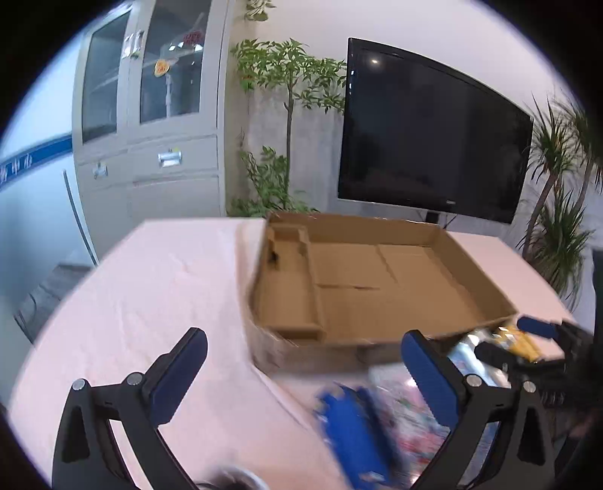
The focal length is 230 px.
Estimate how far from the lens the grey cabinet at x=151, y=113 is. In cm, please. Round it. 61 centimeters
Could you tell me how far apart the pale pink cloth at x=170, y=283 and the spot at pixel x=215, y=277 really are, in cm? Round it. 10 centimeters
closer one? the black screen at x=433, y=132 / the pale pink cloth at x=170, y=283 The pale pink cloth
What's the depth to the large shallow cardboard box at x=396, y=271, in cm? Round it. 49 centimeters
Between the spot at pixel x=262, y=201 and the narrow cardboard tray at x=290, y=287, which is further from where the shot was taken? The spot at pixel x=262, y=201
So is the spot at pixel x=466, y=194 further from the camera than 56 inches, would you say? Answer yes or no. No
